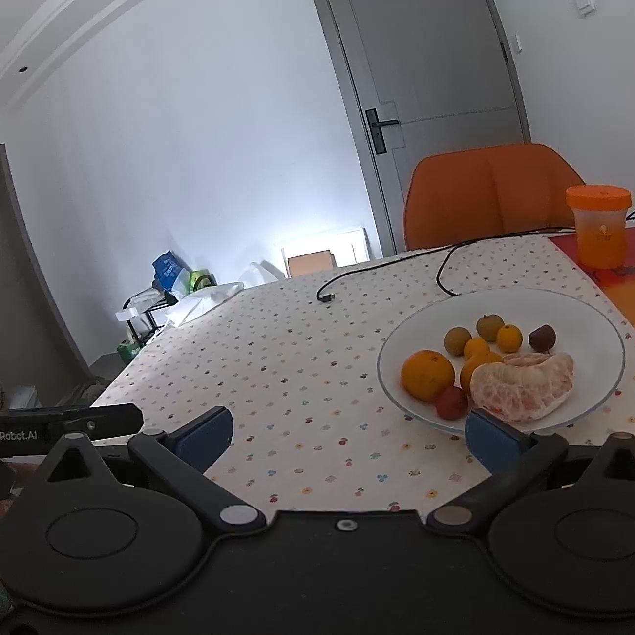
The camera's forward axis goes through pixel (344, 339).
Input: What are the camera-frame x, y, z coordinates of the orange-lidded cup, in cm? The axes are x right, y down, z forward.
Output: (33.7, -15.1, 38.1)
